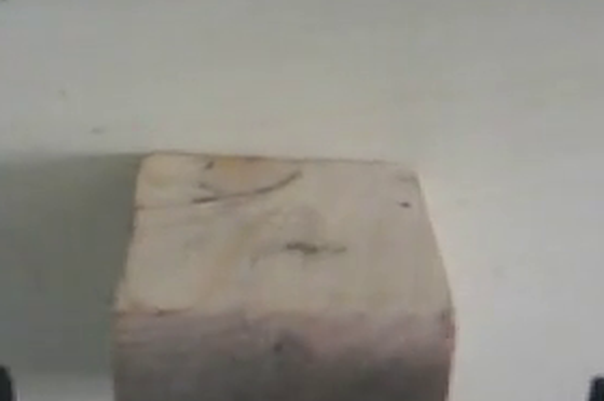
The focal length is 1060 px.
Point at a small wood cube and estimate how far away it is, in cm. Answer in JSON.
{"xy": [283, 352], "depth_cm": 11.7}
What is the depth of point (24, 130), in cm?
14.8
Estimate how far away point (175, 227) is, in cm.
13.1
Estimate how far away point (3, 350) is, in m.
0.163
